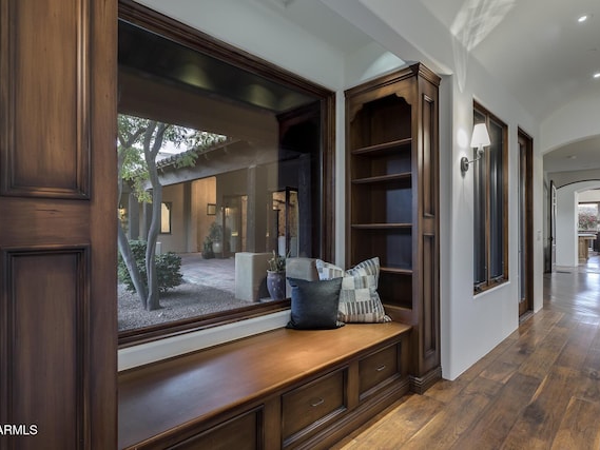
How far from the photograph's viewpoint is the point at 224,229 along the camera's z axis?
2411 millimetres

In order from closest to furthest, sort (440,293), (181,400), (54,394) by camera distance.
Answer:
(54,394) → (181,400) → (440,293)

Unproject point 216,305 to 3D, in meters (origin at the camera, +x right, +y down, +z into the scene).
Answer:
(-0.56, 0.54, 2.30)

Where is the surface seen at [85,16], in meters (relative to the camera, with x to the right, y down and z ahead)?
(-0.62, -0.60, 0.98)

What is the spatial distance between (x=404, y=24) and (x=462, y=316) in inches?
88.1

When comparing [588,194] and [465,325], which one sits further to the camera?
[588,194]

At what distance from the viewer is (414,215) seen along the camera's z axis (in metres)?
2.56

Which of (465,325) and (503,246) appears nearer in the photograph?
(465,325)

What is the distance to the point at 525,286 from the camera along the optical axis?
4.83 metres

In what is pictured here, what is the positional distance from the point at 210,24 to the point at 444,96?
1864 mm

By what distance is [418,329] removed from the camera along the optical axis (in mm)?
2552

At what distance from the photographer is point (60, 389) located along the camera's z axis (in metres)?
0.94

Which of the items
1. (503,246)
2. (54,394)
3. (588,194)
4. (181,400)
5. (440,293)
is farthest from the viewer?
(588,194)

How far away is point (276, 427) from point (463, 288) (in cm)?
194

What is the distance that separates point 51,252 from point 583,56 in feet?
16.3

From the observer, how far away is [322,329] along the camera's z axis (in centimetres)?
251

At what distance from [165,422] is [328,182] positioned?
7.11 ft

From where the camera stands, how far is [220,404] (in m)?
1.47

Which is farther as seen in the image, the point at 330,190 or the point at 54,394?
the point at 330,190

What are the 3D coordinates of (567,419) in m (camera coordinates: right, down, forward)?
(1.70, 1.24, 2.17)

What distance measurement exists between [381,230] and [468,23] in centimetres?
179

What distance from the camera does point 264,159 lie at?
106 inches

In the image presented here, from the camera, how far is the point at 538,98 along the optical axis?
4.34m
